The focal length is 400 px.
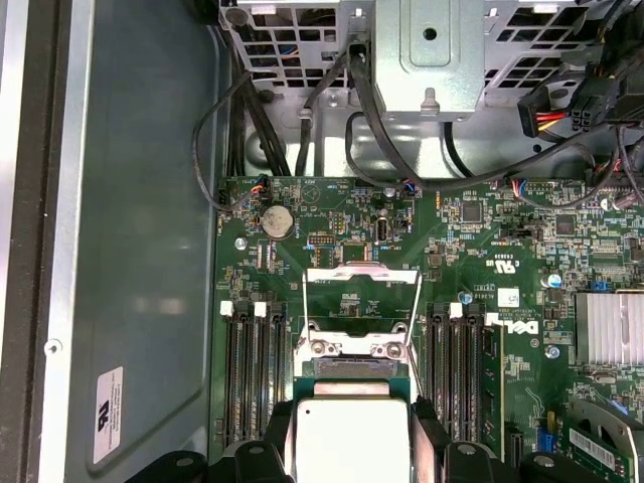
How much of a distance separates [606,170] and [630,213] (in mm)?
33

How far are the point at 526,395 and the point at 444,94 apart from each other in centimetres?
18.6

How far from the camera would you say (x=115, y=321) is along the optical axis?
147 mm

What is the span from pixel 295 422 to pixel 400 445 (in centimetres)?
4.0

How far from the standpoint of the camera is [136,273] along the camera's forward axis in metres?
0.162

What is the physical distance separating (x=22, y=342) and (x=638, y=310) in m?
0.297

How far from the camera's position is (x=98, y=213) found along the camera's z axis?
135 mm

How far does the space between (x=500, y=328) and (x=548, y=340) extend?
54mm

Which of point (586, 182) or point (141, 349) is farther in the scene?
point (586, 182)

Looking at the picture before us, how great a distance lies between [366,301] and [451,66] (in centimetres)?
13.9

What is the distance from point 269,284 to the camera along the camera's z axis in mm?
254

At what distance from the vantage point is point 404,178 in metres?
0.259

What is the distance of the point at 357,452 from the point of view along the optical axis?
0.475 feet

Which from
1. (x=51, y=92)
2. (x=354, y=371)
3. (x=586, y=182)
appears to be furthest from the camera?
(x=586, y=182)

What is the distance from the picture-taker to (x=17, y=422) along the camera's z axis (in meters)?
0.104

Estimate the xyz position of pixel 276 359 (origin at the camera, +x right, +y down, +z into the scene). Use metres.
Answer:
(-0.027, 0.070, 0.247)

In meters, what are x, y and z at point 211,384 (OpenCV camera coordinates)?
(-0.068, 0.086, 0.248)

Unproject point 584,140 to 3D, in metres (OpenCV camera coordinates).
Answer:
(0.168, -0.068, 0.252)

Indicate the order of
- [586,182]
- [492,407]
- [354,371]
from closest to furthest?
[354,371], [492,407], [586,182]

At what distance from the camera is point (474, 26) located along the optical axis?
176mm

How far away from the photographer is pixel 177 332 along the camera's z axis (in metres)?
0.206

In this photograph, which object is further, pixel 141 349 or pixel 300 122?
pixel 300 122

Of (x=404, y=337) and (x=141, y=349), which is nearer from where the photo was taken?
(x=141, y=349)
